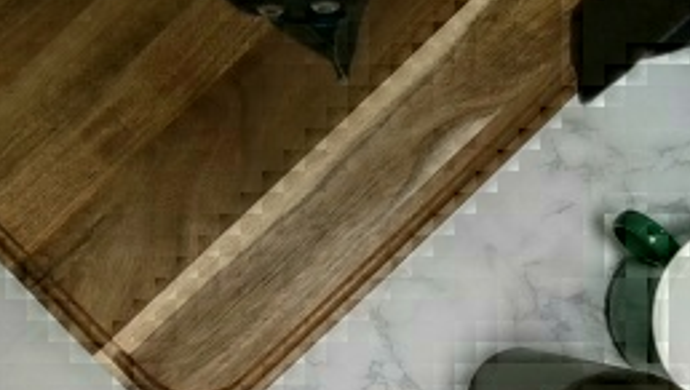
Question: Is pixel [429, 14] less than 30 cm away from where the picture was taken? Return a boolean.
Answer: false

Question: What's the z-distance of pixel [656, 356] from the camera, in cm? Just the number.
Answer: 47.4

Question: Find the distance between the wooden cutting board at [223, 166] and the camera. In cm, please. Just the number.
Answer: 51.7

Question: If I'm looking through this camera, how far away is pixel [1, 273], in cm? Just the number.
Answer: 51.8

